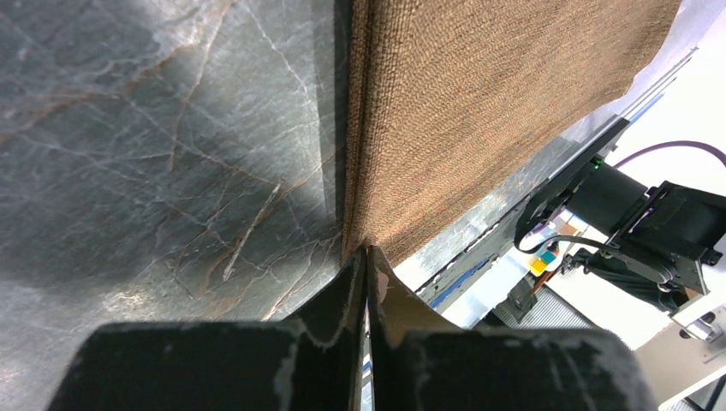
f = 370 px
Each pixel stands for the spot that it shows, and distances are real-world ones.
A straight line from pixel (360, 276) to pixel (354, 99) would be 50 mm long.
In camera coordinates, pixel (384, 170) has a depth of 120 mm.
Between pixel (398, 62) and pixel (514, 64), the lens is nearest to pixel (398, 62).
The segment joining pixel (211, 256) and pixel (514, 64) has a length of 126 mm.
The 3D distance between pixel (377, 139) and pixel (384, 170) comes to 16 mm.
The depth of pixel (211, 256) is 94 mm.
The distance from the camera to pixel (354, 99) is 93 mm.
